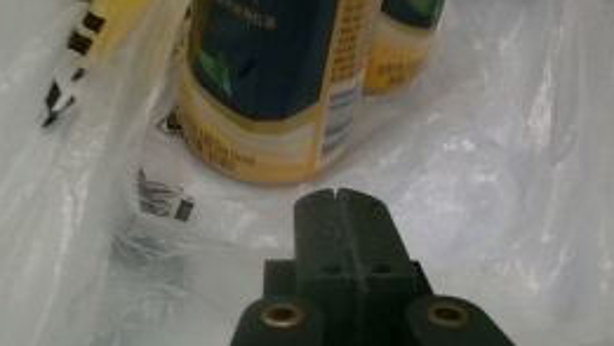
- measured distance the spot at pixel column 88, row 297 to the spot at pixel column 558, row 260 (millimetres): 147
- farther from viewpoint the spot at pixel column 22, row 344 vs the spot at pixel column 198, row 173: spot at pixel column 198, row 173
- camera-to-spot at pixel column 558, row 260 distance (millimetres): 171
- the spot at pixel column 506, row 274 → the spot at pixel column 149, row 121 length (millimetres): 129
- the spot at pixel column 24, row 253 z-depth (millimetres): 121
